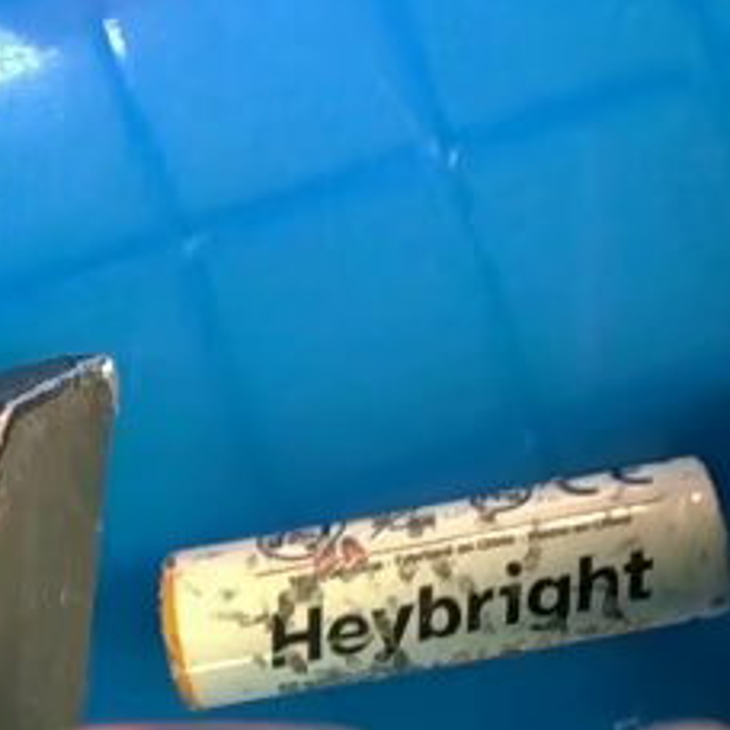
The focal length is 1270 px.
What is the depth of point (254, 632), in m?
0.102
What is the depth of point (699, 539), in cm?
10.2
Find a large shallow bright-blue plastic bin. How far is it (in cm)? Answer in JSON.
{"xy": [533, 27], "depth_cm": 10.6}
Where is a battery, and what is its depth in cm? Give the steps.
Position in the image: (587, 555)
Edges: (164, 635), (724, 531)
Apparent size = √((724 − 164)² + (635 − 531)²) = 570 px
Actual size ≈ 4.6 cm
Distance from the camera = focal length × actual size ÷ apparent size = 1270 × 4.6 ÷ 570 = 10.2 cm
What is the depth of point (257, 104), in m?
0.107
